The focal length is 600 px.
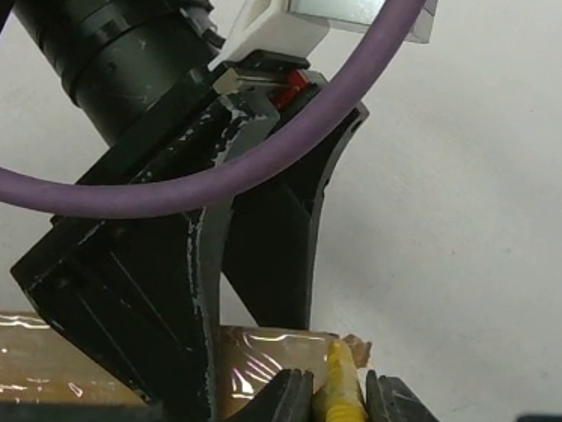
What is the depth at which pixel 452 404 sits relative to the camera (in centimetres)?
37.3

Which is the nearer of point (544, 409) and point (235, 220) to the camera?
point (235, 220)

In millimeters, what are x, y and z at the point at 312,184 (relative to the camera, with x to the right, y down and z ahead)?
(14, -11, 253)

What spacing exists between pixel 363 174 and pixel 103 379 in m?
0.26

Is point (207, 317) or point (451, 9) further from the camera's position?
point (451, 9)

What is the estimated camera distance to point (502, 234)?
0.40m

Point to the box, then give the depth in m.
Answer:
[11, 356], 0.227 m

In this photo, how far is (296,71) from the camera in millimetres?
204

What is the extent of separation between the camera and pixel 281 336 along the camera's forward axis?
0.687 ft

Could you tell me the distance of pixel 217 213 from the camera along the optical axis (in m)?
0.18

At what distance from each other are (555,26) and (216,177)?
0.41 m

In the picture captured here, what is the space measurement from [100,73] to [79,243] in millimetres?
60

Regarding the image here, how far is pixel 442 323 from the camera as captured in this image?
38.8 centimetres

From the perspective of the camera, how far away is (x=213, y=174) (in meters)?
0.13

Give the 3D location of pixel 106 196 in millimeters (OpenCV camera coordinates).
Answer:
(-37, -3, 131)

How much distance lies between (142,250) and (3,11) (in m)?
0.09

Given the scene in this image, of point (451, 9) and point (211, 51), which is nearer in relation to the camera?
point (211, 51)

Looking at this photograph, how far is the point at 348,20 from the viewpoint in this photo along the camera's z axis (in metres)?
0.16

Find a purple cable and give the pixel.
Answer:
[163, 196]
